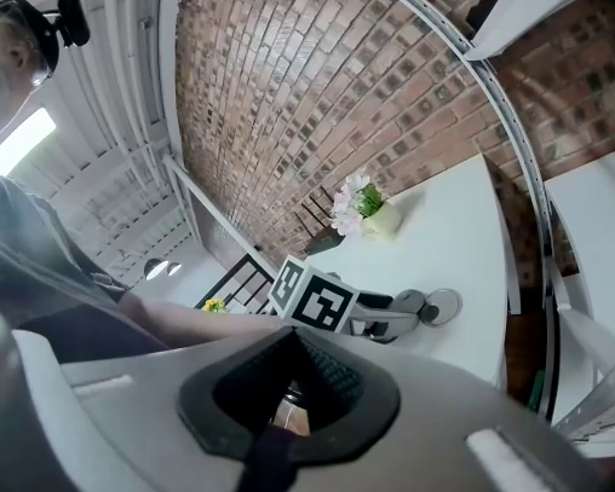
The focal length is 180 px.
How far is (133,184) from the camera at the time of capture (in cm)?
198.4

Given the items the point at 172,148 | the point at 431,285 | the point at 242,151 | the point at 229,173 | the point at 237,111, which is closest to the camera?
the point at 431,285

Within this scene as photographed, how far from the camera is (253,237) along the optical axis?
210.9cm

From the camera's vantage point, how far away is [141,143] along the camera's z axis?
1.285 metres

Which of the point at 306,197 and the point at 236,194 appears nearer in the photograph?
the point at 306,197

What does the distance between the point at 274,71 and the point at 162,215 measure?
380.4 centimetres

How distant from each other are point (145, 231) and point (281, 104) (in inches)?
151.79

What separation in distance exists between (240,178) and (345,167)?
0.941m

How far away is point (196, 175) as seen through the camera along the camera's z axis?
1913 millimetres

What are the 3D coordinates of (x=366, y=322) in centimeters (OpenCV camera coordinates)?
(7.1, 9.2, 20.8)

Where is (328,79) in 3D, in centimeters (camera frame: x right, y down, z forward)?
(8.2, -58.0, 49.6)

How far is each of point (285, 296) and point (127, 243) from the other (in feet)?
13.976

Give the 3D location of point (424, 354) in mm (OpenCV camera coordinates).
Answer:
(148, 138, 193)

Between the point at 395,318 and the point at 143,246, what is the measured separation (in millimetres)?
5052

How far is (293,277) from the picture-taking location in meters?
0.197

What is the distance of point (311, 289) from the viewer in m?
0.181

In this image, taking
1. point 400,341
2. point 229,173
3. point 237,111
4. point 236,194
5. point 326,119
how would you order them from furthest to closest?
point 236,194 → point 229,173 → point 237,111 → point 326,119 → point 400,341

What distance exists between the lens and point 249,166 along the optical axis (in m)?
1.143

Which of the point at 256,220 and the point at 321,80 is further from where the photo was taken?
the point at 256,220

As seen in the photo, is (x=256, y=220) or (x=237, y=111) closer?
(x=237, y=111)

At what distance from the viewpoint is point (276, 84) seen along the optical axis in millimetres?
603

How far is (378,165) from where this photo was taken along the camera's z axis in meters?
0.643

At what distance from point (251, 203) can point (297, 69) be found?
1.138 metres
